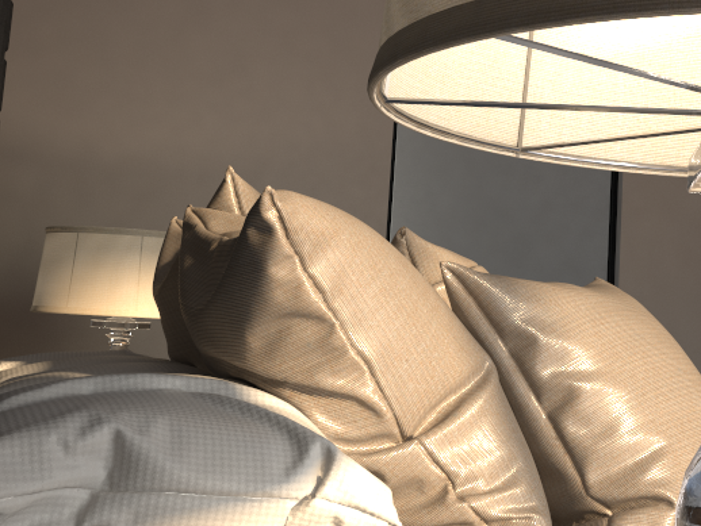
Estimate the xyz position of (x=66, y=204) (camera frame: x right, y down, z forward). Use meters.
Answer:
(-0.97, -0.21, 4.31)

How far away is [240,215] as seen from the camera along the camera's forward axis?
192cm

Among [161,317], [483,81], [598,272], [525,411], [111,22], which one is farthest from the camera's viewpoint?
[598,272]

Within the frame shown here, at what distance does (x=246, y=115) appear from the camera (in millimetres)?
4471

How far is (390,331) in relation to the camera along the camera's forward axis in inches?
57.1

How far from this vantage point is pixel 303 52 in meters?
4.53

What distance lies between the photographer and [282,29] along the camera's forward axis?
451 cm

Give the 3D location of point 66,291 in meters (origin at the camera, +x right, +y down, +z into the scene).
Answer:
(-0.72, 0.07, 3.20)

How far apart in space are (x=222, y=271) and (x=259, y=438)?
1.33ft

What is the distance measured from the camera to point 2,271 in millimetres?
4258

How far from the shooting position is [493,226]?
15.6 ft

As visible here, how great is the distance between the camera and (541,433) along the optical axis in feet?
5.12

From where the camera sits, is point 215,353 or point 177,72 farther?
point 177,72

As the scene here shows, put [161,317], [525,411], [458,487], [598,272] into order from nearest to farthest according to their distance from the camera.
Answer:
[458,487]
[525,411]
[161,317]
[598,272]

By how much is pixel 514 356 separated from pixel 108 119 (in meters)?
3.03

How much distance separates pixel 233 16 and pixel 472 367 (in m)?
3.17

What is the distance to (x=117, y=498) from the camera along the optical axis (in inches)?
47.1

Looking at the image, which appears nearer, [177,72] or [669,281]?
[177,72]

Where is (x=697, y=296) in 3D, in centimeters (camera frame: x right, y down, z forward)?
(146, 15, 491)

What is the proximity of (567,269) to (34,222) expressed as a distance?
6.68 ft

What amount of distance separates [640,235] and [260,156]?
63.0 inches

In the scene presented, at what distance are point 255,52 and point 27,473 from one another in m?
3.46

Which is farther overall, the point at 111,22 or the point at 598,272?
the point at 598,272
